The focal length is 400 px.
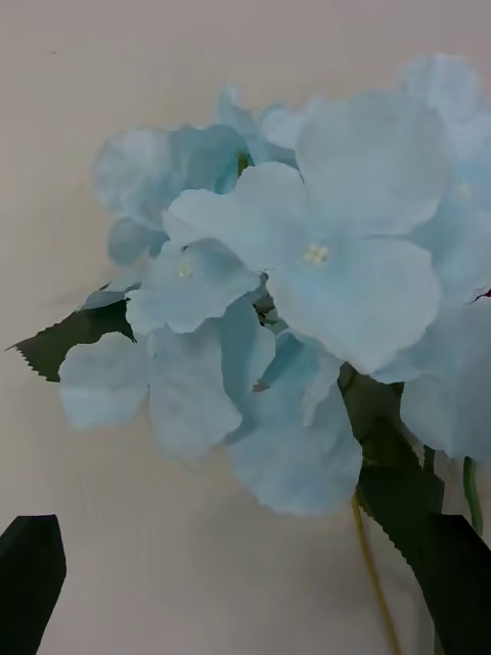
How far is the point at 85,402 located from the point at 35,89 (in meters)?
0.180

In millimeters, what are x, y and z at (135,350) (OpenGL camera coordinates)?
(-34, -7, -127)

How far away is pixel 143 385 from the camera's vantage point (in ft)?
0.402

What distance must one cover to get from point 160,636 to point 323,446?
149 millimetres

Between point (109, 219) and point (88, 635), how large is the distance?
0.193 meters

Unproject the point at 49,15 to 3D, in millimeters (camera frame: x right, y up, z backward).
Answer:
(-101, 163, -208)

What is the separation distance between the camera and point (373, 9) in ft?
0.648

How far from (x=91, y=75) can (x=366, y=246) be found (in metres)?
0.199

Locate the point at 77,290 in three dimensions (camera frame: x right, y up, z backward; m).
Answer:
(-0.080, 0.018, -0.193)

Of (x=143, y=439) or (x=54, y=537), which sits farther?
(x=143, y=439)

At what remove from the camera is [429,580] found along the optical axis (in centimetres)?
9.1

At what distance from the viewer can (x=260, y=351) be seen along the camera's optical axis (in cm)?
9.4

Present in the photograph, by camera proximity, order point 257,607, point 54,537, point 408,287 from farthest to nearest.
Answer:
point 257,607, point 54,537, point 408,287

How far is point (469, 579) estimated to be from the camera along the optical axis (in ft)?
0.263

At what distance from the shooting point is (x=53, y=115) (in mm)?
203

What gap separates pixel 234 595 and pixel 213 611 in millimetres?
12

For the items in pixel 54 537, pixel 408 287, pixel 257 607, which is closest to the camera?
pixel 408 287

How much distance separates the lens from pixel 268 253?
7.7 cm

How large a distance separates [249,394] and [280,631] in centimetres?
14.3

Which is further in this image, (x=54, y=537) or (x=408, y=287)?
(x=54, y=537)

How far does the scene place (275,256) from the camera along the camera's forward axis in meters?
0.077

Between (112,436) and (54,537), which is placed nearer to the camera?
(54,537)

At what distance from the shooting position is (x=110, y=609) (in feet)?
0.589
